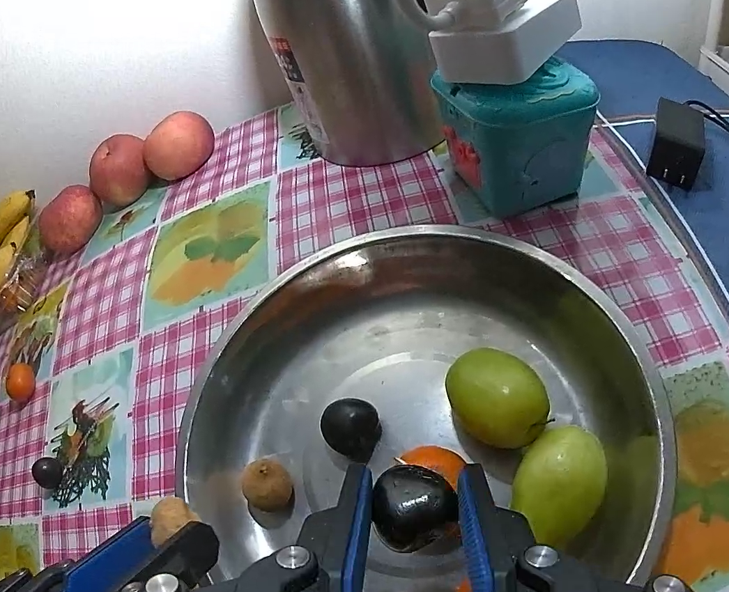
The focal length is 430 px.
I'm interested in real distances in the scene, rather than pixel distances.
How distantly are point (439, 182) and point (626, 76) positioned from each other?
25.5 centimetres

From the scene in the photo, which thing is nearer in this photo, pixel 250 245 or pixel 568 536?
pixel 568 536

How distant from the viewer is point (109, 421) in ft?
0.870

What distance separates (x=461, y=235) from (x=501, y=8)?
121 mm

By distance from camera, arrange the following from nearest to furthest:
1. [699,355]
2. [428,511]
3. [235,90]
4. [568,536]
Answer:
[428,511] → [568,536] → [699,355] → [235,90]

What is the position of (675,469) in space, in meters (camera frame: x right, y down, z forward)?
(0.124, 0.065, 0.127)

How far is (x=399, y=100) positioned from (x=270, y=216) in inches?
5.03

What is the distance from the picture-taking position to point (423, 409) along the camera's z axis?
0.679ft

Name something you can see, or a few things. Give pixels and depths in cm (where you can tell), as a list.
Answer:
- dark plum [414,507]: 10.6 cm
- orange [435,458]
- black plum [350,427]: 18.9 cm

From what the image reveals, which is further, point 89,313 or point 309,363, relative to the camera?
point 89,313

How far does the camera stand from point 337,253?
0.236 metres

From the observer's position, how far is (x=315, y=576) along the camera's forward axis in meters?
0.070

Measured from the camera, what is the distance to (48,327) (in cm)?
35.3

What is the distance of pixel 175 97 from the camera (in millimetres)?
400

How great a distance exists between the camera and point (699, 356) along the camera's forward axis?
0.578ft

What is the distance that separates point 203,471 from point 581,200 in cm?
28.1

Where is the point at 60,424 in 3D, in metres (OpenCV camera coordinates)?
(-0.261, 0.093, 0.282)

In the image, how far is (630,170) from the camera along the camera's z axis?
259 mm
